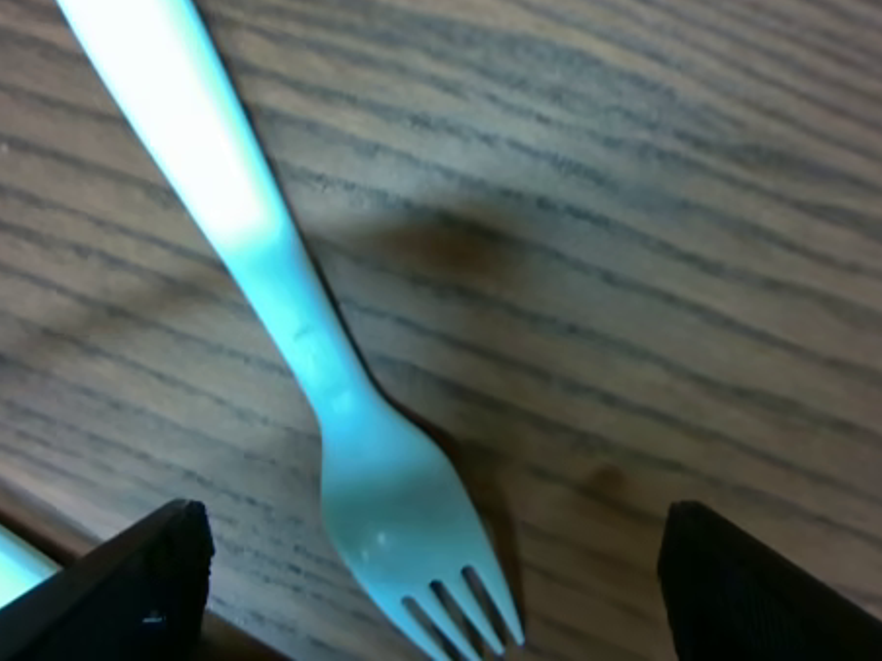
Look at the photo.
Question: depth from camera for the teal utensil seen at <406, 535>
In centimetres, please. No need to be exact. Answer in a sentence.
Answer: That's 11 centimetres.

